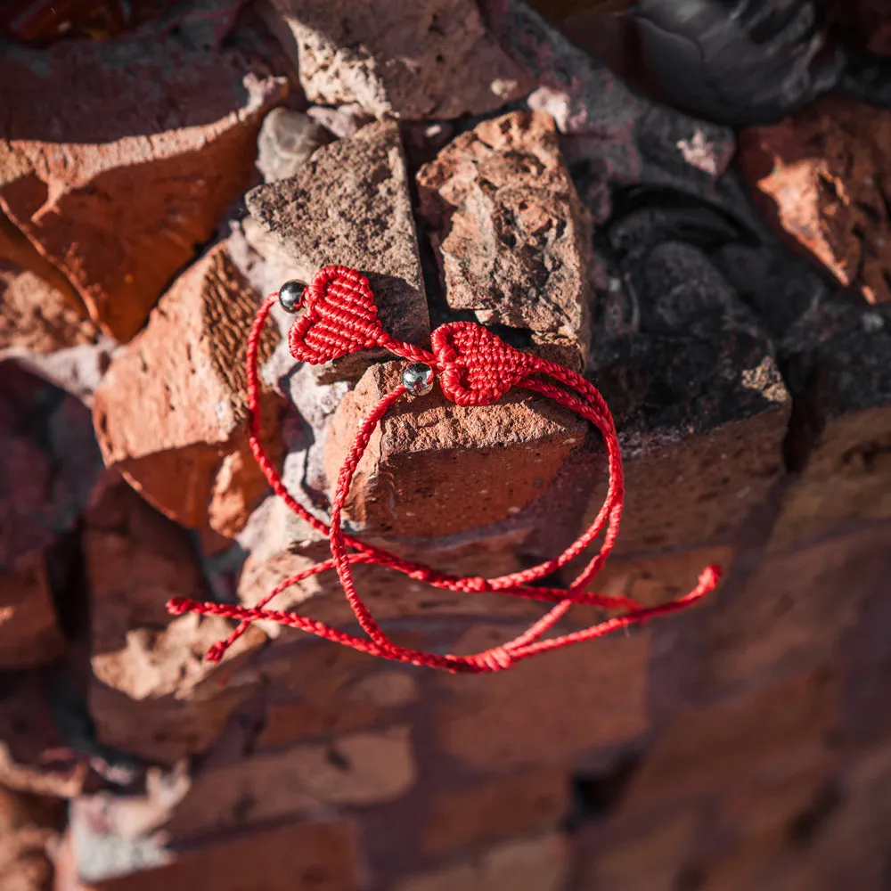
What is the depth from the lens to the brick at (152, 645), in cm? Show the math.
Edges: (131, 487), (138, 756)
Physical size across the line of sight ≈ 6.1 cm
Size in the image = √((138 - 131)² + (756 - 487)²) = 269 px
Focal length ≈ 1640 px
Depth = focal length · physical size / size in the image = 1640 · 6.1 / 269 = 37.2 cm
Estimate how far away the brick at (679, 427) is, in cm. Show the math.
Edges: (690, 330), (690, 549)
Physical size across the line of sight ≈ 4.5 cm
Size in the image = 549 - 330 = 219 px
Depth = focal length · physical size / size in the image = 1640 · 4.5 / 219 = 33.7 cm
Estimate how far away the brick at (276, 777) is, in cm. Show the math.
Edges: (176, 805), (413, 761)
Physical size across the line of sight ≈ 6.2 cm
Size in the image = √((413 - 176)² + (805 - 761)²) = 241 px
Depth = focal length · physical size / size in the image = 1640 · 6.2 / 241 = 42.2 cm
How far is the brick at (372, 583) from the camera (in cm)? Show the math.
Edges: (241, 570), (519, 547)
Physical size across the line of sight ≈ 6.0 cm
Size in the image = √((519 - 241)² + (570 - 547)²) = 279 px
Depth = focal length · physical size / size in the image = 1640 · 6.0 / 279 = 35.3 cm
